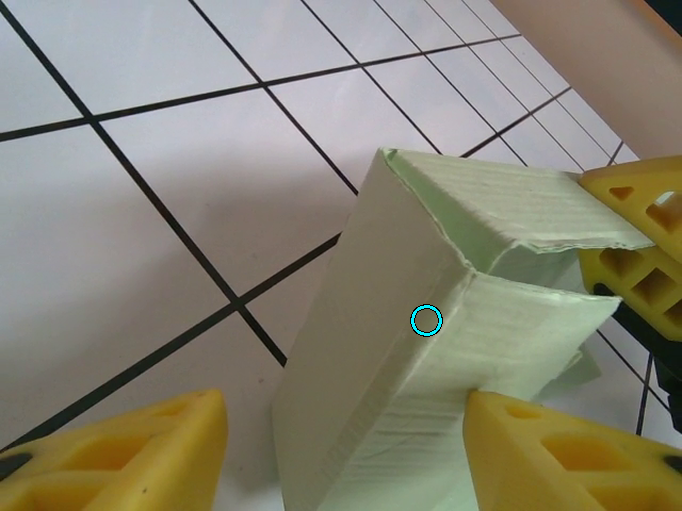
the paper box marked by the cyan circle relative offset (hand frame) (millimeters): right: 15, up: 28 and back: 5
